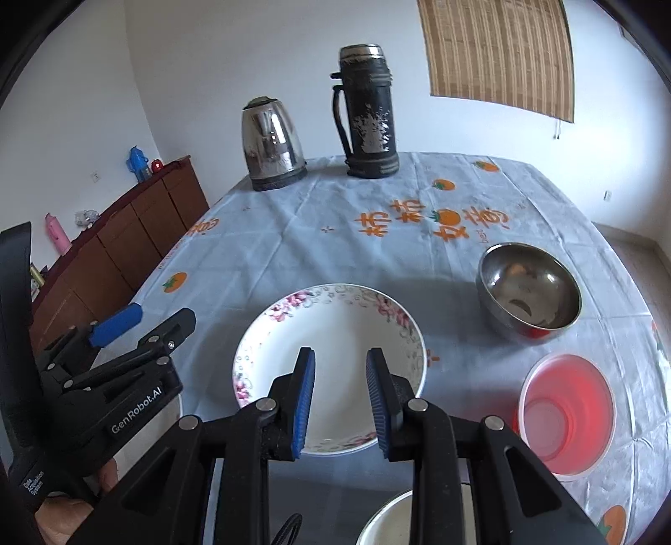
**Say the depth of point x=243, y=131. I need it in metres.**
0.54m

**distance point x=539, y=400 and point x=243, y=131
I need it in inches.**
30in

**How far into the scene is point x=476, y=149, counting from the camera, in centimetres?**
147cm

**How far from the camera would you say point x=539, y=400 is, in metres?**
0.17m

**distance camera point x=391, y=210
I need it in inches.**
18in

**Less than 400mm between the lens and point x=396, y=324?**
yes

